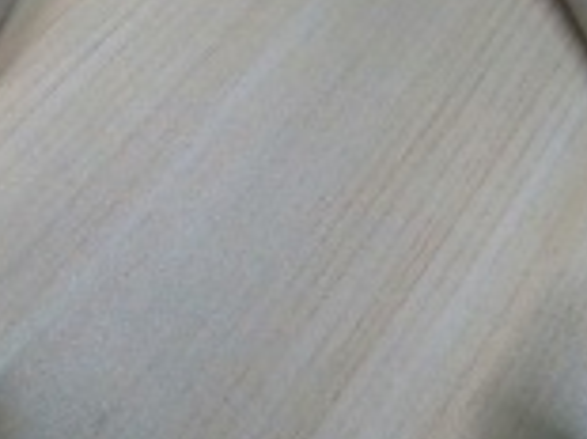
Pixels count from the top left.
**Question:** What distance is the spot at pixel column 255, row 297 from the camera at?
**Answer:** 11.4 cm from the camera.

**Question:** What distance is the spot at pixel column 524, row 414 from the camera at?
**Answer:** 10.9 cm from the camera.

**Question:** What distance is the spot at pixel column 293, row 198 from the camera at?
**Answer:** 12.4 cm from the camera.

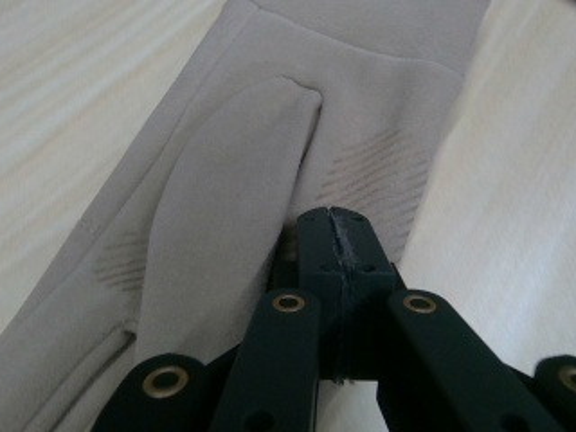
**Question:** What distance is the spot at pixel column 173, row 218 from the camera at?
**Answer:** 9.7 cm from the camera.

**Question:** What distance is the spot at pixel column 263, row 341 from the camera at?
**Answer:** 6.3 cm from the camera.

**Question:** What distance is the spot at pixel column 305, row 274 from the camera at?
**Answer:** 7.8 cm from the camera.

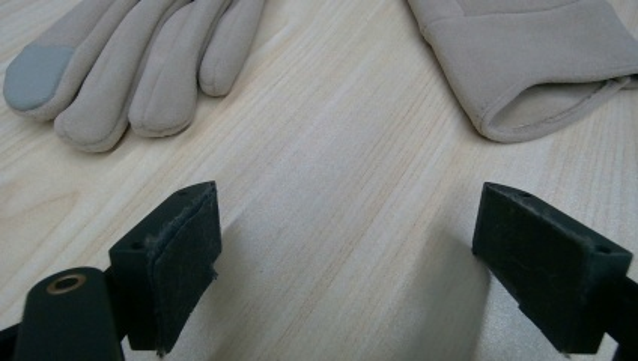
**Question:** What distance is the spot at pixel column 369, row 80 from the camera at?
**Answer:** 13.8 cm from the camera.

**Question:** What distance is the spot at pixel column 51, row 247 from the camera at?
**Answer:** 10.5 cm from the camera.

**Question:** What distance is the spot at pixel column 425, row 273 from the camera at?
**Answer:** 10.1 cm from the camera.

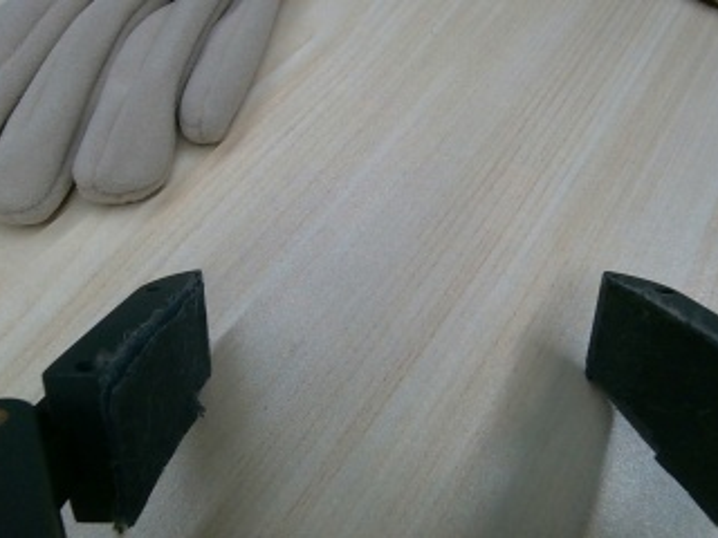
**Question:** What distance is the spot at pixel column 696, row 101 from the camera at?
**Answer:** 14.3 cm from the camera.

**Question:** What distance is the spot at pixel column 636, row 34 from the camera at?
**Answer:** 15.6 cm from the camera.

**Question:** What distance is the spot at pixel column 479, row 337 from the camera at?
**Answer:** 10.8 cm from the camera.

